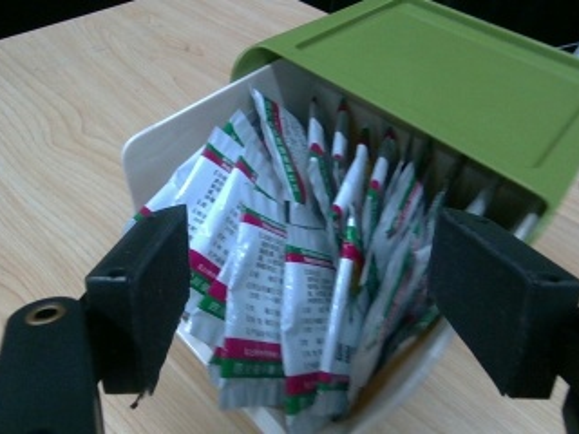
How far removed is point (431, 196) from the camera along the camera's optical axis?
192mm

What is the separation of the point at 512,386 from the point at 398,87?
0.451 ft

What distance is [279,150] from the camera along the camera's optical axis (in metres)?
0.186

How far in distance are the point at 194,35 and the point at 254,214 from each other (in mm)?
375

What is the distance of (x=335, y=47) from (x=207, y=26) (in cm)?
33.2

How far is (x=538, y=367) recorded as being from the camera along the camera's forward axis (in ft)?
0.236

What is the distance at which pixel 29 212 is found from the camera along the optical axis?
0.264 meters

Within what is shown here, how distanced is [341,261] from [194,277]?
0.061 m

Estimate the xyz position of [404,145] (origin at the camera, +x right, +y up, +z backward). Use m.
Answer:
(0.058, 0.036, -0.202)

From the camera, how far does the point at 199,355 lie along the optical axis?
20.1 cm

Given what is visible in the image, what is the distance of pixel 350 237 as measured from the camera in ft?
0.526

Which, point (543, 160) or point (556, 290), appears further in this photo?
point (543, 160)

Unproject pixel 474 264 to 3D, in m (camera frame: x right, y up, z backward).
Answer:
(0.039, -0.010, -0.084)

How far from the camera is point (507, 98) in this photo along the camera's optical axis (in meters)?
0.182

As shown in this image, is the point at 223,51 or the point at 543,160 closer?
the point at 543,160

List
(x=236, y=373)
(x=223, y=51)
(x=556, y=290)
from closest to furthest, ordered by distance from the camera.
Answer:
(x=556, y=290)
(x=236, y=373)
(x=223, y=51)

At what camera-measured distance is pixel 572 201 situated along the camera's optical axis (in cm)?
32.9

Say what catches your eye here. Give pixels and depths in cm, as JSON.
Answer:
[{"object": "packets", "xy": [286, 272], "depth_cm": 15.8}]
